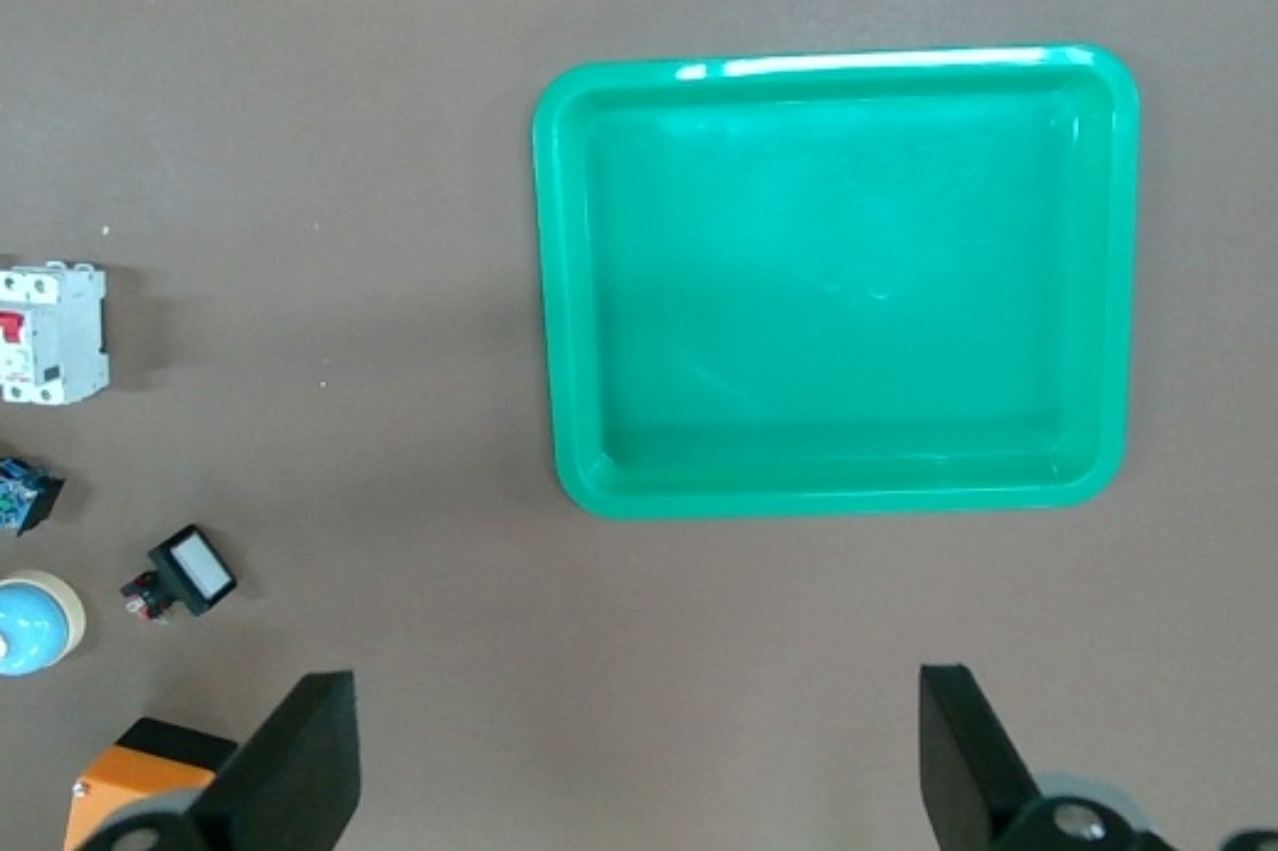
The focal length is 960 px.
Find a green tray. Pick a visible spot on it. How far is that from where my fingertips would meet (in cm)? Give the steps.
Where the fingertips would meet: at (638, 684), depth ~ 16.4 cm
Green tray: at (840, 272), depth ~ 56.4 cm
Forward = object depth - fingertip depth = 56.4 - 16.4 = 40.0 cm
Right of the fingertips ~ 9.2 cm
Down from the fingertips ~ -9.8 cm
Distance = sqrt(forward**2 + right**2 + down**2) = sqrt(40.0**2 + 9.2**2 + (-9.8)**2) = 42.2 cm
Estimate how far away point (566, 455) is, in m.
0.568
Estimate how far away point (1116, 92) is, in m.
0.513
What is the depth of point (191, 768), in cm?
60.2
